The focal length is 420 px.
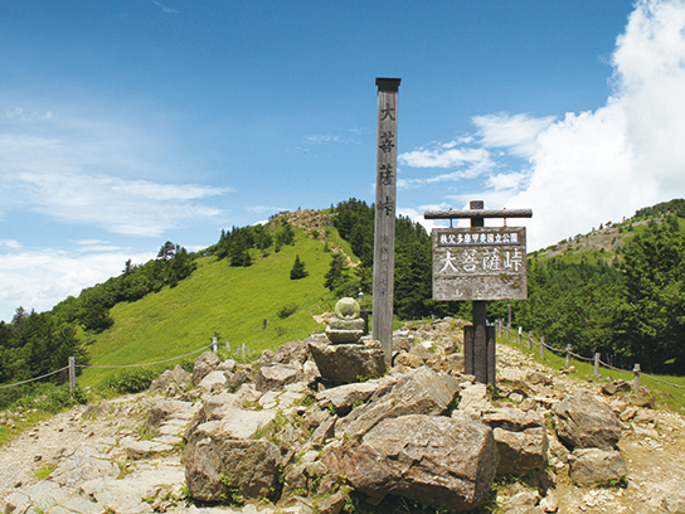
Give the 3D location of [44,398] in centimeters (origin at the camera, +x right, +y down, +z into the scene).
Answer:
(-1025, 488, 1448)

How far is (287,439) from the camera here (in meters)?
7.53

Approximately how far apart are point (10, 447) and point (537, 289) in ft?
195

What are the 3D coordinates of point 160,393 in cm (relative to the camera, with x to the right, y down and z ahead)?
(-631, 475, 1463)

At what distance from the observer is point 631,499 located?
7.19 meters

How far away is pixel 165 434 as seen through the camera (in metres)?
9.71

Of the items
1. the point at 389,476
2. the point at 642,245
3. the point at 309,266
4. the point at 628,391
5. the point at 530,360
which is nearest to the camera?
the point at 389,476

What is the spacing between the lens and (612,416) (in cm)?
817

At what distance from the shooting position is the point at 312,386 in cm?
1031

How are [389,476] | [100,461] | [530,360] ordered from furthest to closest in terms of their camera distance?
1. [530,360]
2. [100,461]
3. [389,476]

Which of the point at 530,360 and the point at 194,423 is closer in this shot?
the point at 194,423

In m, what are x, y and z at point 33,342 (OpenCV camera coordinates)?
(-37.49, 10.34, 51.05)

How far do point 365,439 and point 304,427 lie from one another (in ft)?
7.89

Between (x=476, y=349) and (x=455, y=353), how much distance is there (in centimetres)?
474

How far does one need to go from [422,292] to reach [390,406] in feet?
124

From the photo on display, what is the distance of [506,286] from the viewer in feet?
33.7

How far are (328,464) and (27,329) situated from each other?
65.7m

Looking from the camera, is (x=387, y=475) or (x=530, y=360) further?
(x=530, y=360)

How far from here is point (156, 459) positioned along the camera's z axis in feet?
27.9

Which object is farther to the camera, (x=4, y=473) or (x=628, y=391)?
(x=628, y=391)

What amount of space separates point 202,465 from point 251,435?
2.71ft

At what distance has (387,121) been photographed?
458 inches

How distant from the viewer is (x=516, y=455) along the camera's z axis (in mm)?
6955
